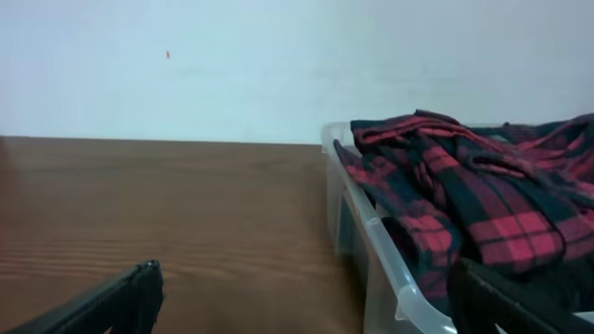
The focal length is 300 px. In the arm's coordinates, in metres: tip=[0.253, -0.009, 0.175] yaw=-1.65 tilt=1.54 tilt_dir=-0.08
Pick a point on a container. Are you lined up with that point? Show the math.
Container: pixel (401, 314)
Going straight down, the gripper lands: below the image
Error right in the image: about 0.061 m
Error up in the image: about 0.038 m
Image right, in the arm's axes = (cos(yaw), sin(yaw)) = (cos(-1.65), sin(-1.65)) = (-0.079, -0.997)
Image up, in the arm's axes = (-sin(yaw), cos(yaw)) = (0.997, -0.079)
Move = error right * image right + error up * image up = 0.061 * (-0.079, -0.997) + 0.038 * (0.997, -0.079) = (0.033, -0.064) m
Target = tip + move = (0.253, -0.009) + (0.033, -0.064) = (0.286, -0.073) m
Length of the move = sqrt(0.033^2 + (-0.064)^2) = 0.072 m
Lined up (within 0.02 m)? 0.072 >= 0.02, so no
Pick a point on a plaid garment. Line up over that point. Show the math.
Plaid garment: pixel (469, 185)
Going straight down, the gripper lands: below the image
Error right in the image: about 0.125 m
Error up in the image: about 0.116 m
Image right, in the arm's axes = (cos(yaw), sin(yaw)) = (cos(-1.65), sin(-1.65)) = (-0.079, -0.997)
Image up, in the arm's axes = (-sin(yaw), cos(yaw)) = (0.997, -0.079)
Move = error right * image right + error up * image up = 0.125 * (-0.079, -0.997) + 0.116 * (0.997, -0.079) = (0.106, -0.134) m
Target = tip + move = (0.253, -0.009) + (0.106, -0.134) = (0.359, -0.143) m
Length of the move = sqrt(0.106^2 + (-0.134)^2) = 0.171 m
Lined up before moving (within 0.02 m)? 0.171 >= 0.02, so no
